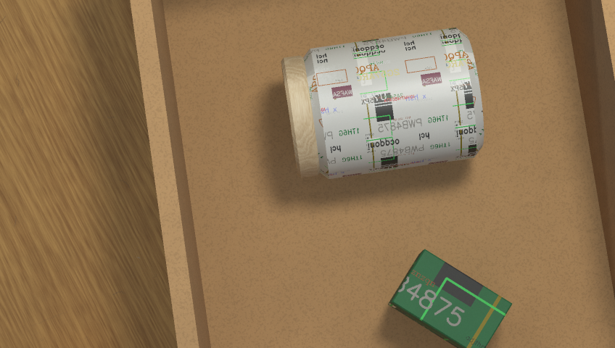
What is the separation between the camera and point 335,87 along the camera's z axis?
3.348ft

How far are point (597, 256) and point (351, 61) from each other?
221mm

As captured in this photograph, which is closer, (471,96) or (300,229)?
(471,96)

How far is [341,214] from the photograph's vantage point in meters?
1.097

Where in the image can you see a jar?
(384, 104)

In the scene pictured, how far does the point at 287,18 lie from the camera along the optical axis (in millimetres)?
1112

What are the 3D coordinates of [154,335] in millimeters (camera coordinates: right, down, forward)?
(-104, 109, 1093)

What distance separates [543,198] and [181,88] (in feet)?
0.848

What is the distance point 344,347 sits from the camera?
3.568 feet

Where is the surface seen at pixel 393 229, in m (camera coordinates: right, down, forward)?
(0.058, 0.038, 1.096)

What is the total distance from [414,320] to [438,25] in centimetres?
20.4

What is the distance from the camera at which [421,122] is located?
102.2 cm

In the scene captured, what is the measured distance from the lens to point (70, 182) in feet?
3.624

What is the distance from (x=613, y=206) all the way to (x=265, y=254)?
23.5cm

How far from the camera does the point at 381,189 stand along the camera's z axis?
1099 millimetres

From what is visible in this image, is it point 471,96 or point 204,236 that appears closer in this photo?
point 471,96

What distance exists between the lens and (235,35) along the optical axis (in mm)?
1111
